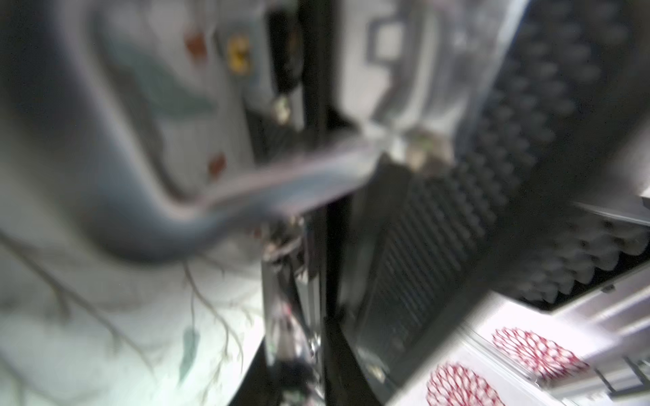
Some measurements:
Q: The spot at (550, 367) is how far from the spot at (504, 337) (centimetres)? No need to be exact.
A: Roughly 10 centimeters.
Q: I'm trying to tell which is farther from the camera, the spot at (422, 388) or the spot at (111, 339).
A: The farther one is the spot at (422, 388).
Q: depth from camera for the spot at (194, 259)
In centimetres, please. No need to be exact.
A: The camera is 7 centimeters from the spot at (194, 259).
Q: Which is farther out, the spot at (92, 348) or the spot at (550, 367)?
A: It's the spot at (550, 367).
